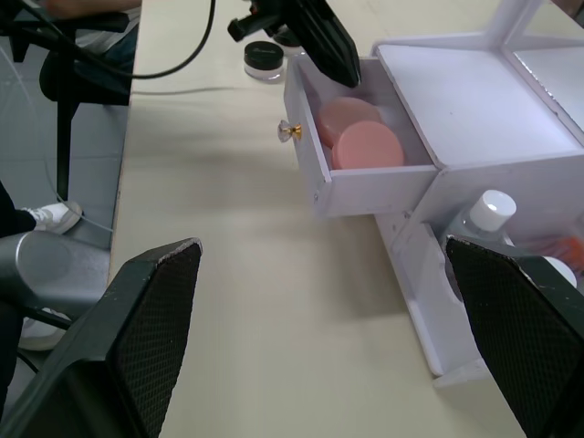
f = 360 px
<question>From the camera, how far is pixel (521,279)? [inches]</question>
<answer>About 2.8 inches.</answer>
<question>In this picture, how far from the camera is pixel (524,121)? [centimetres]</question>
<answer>Depth: 28.4 centimetres.</answer>
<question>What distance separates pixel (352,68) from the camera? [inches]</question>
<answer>Maybe 10.9 inches.</answer>
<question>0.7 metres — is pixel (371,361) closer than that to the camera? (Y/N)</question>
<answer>Y</answer>
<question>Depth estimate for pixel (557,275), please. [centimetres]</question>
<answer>It's about 7.0 centimetres away.</answer>
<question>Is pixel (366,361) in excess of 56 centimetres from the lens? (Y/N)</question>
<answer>N</answer>
